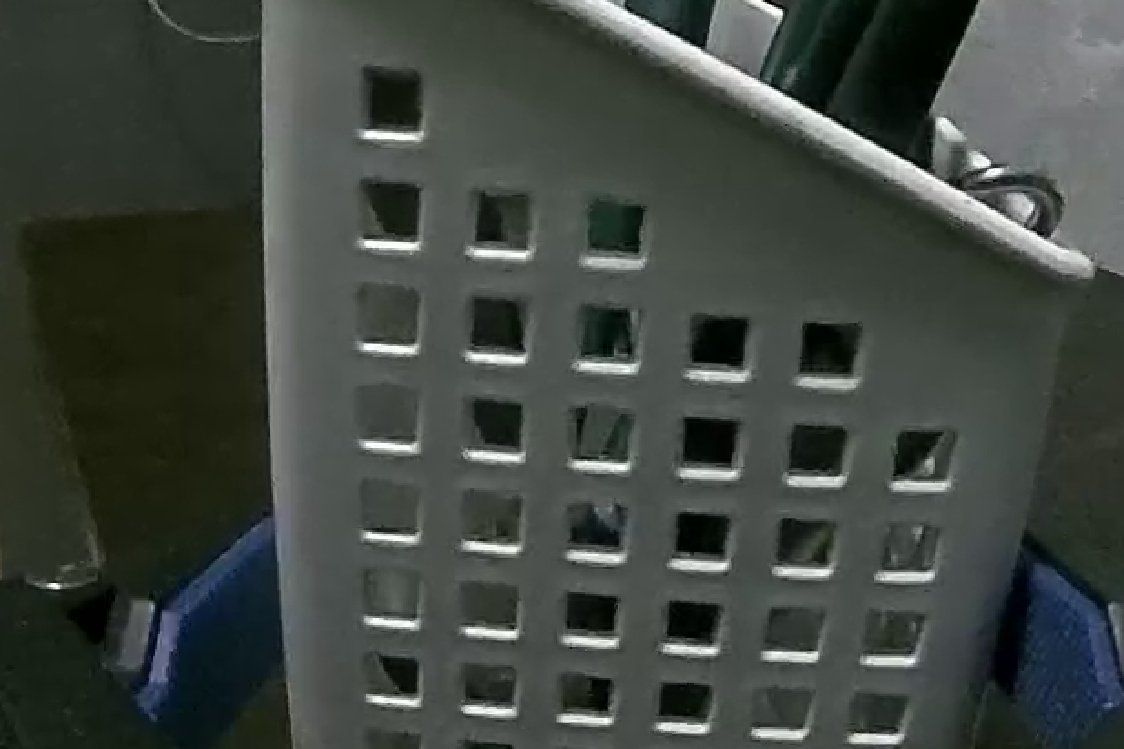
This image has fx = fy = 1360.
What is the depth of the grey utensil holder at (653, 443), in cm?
12.0
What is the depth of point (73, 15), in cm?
114.4
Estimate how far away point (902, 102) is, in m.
0.131
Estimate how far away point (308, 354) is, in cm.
11.6
